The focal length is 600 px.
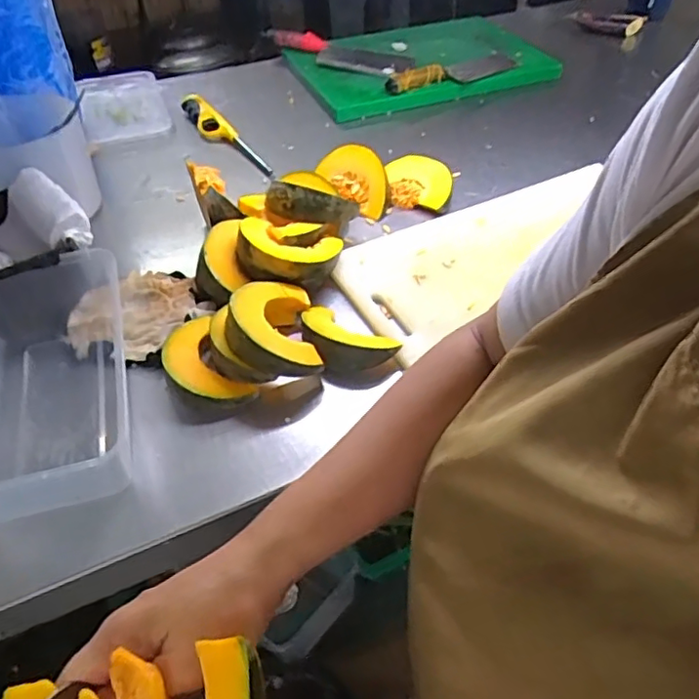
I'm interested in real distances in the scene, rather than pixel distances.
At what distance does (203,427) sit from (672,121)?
0.46m

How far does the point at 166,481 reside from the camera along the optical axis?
1.740ft

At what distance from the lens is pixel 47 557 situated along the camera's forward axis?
0.49 metres

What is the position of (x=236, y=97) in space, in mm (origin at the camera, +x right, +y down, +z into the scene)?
(-217, -485, 1146)

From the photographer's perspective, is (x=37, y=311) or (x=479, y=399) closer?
(x=479, y=399)

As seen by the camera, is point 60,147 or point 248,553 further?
point 60,147

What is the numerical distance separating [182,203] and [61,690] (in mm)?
758

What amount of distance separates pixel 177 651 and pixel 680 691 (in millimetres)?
213

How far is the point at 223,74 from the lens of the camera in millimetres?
1234

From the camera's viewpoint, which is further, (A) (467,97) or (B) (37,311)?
(A) (467,97)

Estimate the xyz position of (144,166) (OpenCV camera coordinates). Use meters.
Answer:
(-0.344, -0.307, 1.003)

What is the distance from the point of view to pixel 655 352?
0.21 meters

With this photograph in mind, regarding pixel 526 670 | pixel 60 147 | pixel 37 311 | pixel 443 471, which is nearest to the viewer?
pixel 526 670

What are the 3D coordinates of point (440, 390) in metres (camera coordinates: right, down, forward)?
(0.054, 0.025, 0.356)

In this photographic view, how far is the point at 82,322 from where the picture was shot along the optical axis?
0.67 m

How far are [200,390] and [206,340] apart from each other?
7.8cm

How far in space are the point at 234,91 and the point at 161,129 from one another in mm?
215

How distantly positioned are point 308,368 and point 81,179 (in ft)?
1.51

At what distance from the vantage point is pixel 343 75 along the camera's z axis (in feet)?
3.77

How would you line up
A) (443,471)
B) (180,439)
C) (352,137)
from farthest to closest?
(352,137) > (180,439) > (443,471)

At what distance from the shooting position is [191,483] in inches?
20.82

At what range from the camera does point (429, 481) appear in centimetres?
29.6

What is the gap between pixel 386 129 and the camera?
40.54 inches
